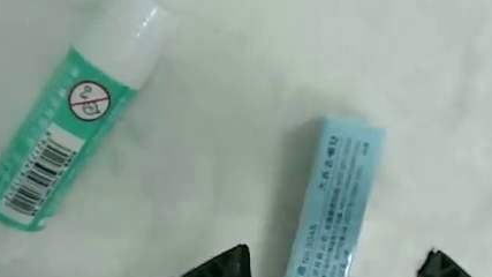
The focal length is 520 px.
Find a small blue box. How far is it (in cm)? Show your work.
Position in the image: (332, 224)
Opposite edges: (300, 220), (358, 234)
Apparent size = √((358 − 300)² + (234 − 220)²) = 60 px
Physical size ≈ 1.6 cm
Depth = focal length × physical size ÷ apparent size = 520 × 1.6 ÷ 60 = 13.9 cm
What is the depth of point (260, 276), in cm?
15.2
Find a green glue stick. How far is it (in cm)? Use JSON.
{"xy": [62, 114], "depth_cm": 12.6}
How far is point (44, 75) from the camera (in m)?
0.145
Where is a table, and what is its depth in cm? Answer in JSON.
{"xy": [476, 45], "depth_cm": 13.9}
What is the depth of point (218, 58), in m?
0.142
